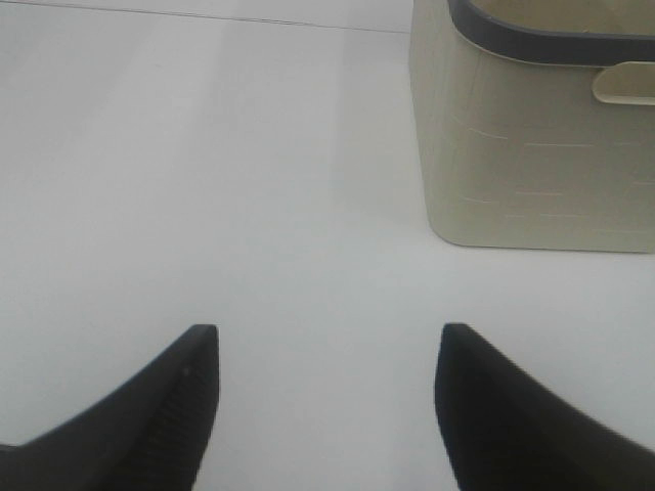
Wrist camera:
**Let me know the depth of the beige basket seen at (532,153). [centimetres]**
36.5

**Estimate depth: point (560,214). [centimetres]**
41.7

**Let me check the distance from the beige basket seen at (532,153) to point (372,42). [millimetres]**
365

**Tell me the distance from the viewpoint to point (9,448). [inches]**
13.7

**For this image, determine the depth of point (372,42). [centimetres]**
66.6

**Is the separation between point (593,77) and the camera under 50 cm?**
yes

